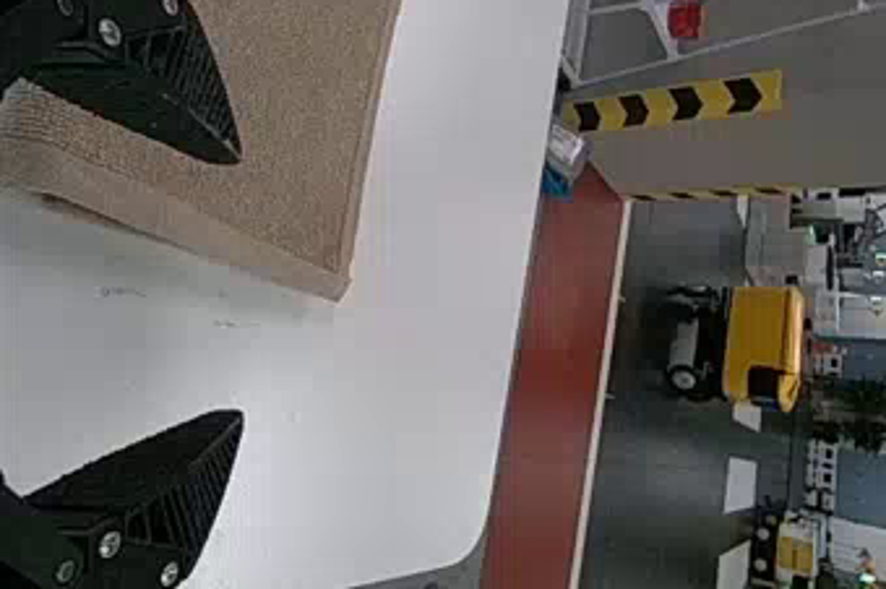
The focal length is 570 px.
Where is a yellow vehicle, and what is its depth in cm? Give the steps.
Position in the image: (741, 324)
Opposite edges: (736, 287), (736, 402)
Apparent size = 402 − 287 = 115 px
True size ≈ 73.2 cm
Distance = focal length × true size / apparent size = 570 × 73.2 / 115 = 362.8 cm
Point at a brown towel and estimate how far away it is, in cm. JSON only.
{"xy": [261, 215], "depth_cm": 28.0}
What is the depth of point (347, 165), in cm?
32.4
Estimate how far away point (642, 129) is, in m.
2.216
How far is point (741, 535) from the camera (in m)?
6.325
